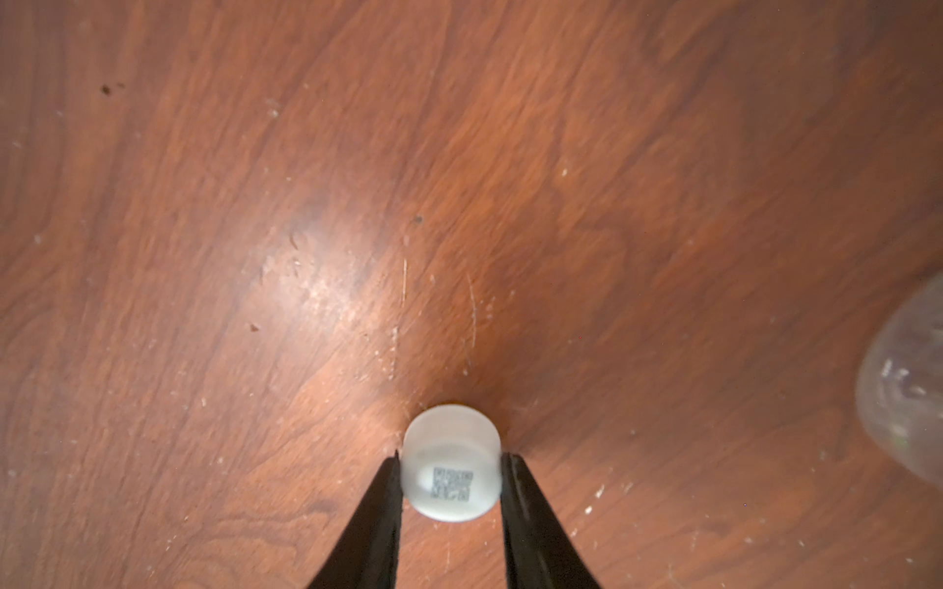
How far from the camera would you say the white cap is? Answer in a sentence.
The estimated depth of the white cap from the camera is 3.3 inches.
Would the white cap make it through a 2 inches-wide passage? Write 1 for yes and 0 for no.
1
